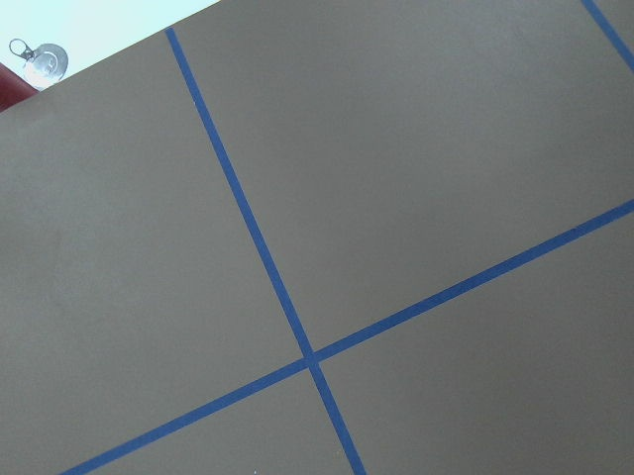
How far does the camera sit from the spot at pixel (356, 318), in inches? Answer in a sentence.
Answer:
The spot at pixel (356, 318) is at a depth of 16.4 inches.
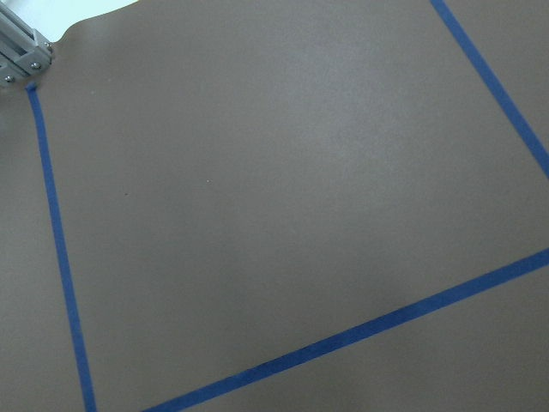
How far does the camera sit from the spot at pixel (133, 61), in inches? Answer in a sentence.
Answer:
The spot at pixel (133, 61) is at a depth of 16.2 inches.
